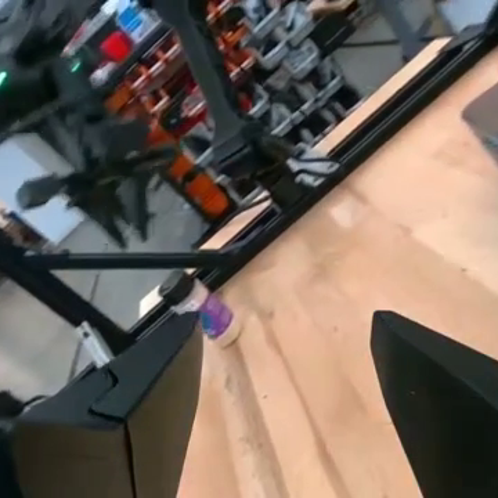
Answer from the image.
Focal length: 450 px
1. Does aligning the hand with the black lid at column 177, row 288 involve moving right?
no
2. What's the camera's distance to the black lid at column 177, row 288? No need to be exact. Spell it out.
fifty-four centimetres
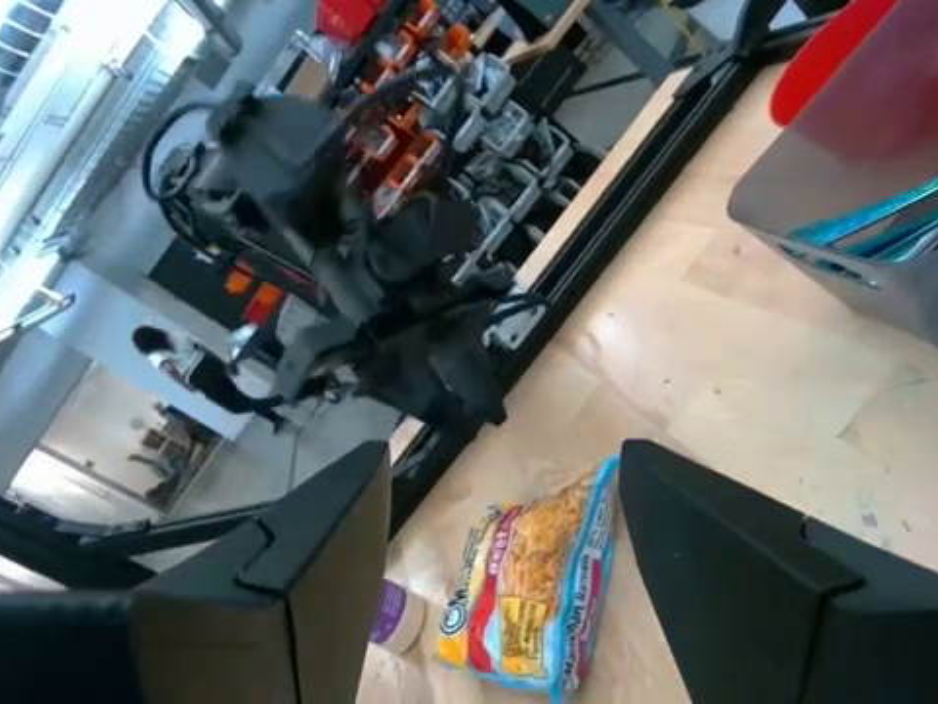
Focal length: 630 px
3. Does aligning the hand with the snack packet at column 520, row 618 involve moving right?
yes
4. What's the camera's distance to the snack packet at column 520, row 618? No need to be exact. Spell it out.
thirty-four centimetres
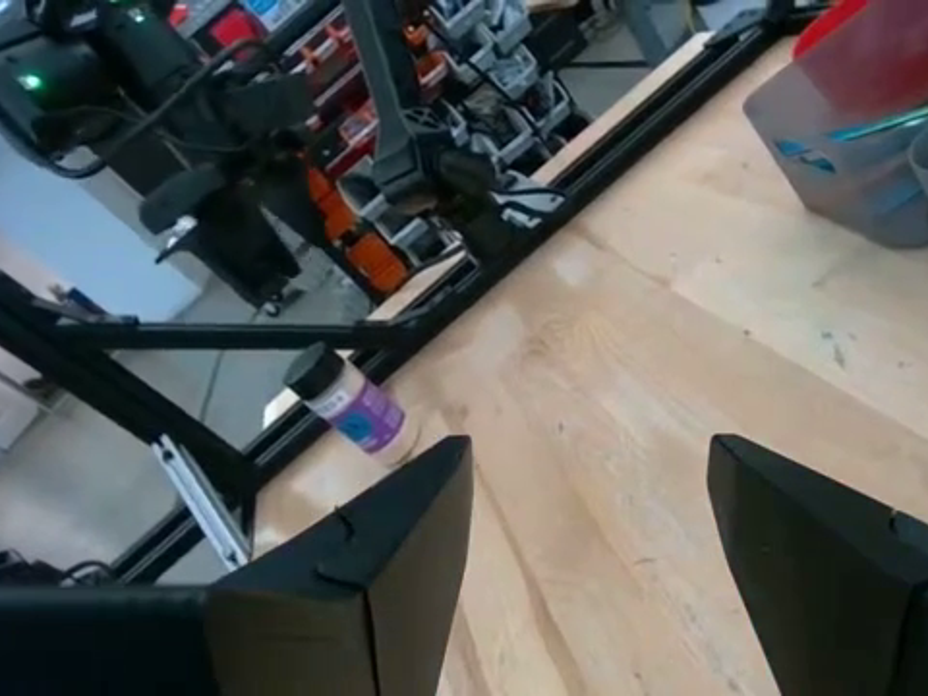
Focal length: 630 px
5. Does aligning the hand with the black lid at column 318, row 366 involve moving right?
no
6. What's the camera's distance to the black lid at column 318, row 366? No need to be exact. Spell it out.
forty-seven centimetres
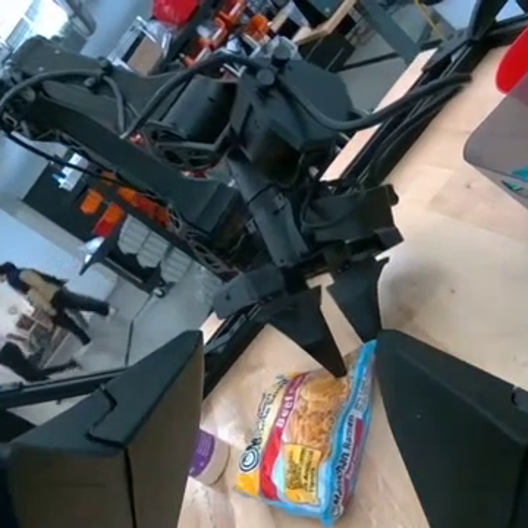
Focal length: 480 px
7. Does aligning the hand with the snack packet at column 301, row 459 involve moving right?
yes
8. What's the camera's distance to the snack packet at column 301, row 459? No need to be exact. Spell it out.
thirty-four centimetres
